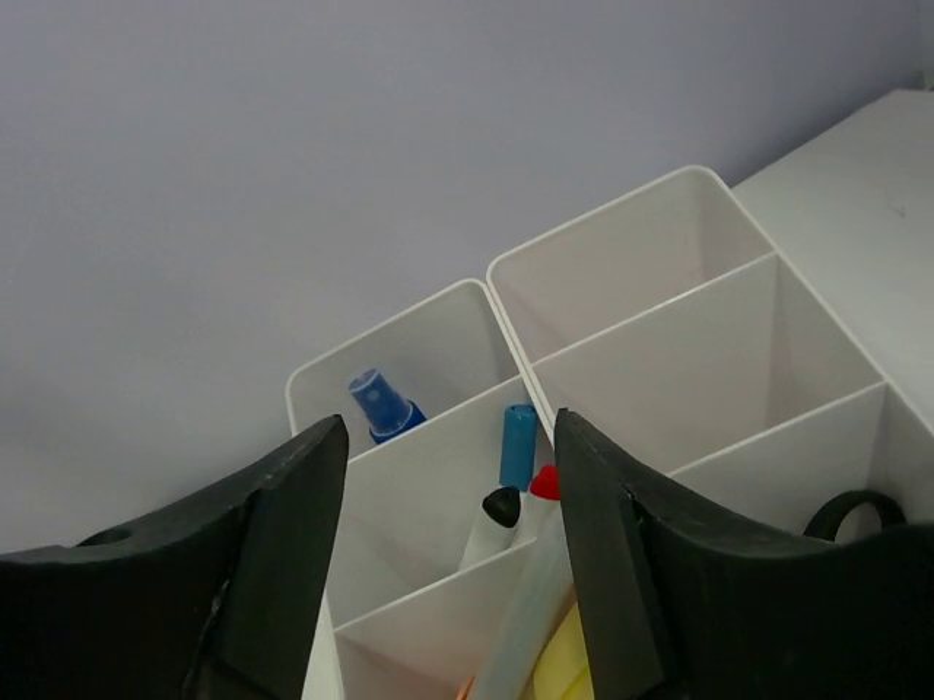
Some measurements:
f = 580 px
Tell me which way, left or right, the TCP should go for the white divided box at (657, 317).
right
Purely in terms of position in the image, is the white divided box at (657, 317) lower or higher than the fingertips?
higher
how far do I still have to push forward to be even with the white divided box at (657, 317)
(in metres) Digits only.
0.06
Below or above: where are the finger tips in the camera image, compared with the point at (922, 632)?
above
